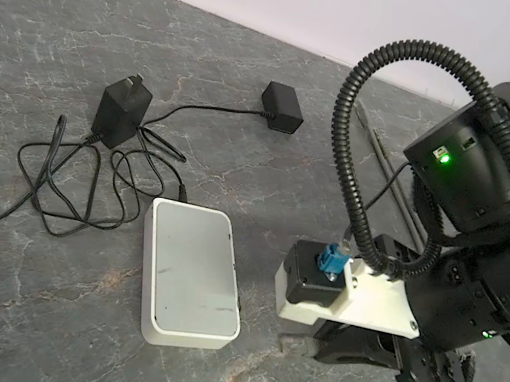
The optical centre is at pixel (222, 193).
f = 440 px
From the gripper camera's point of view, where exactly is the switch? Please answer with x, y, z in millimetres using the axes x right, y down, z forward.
(-31, 64, 333)

